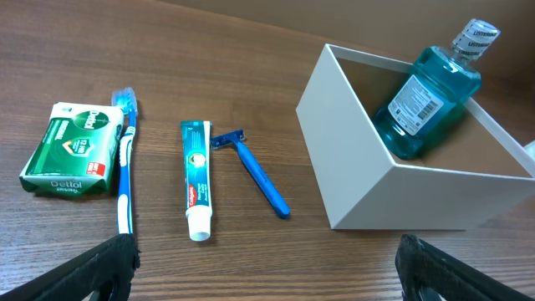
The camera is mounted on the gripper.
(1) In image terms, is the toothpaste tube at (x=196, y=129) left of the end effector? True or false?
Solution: True.
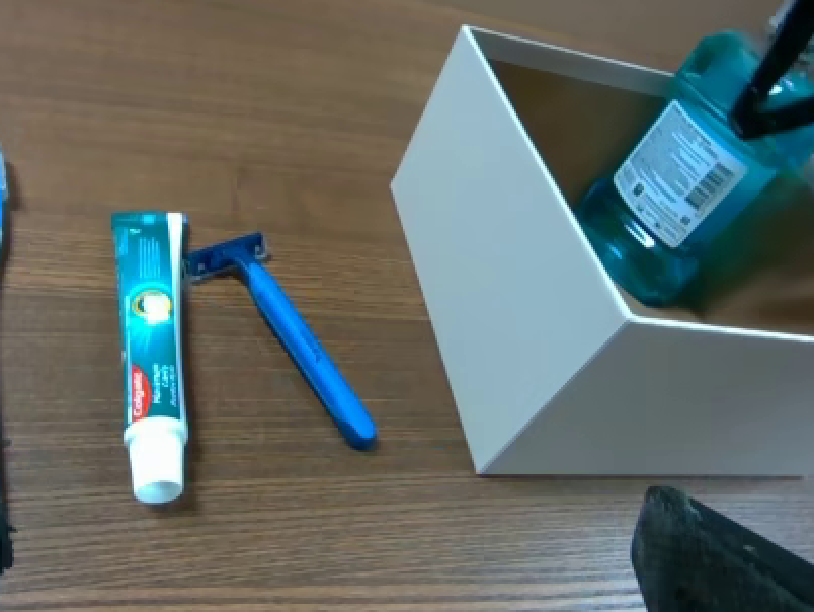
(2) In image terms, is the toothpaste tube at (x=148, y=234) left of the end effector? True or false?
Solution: True.
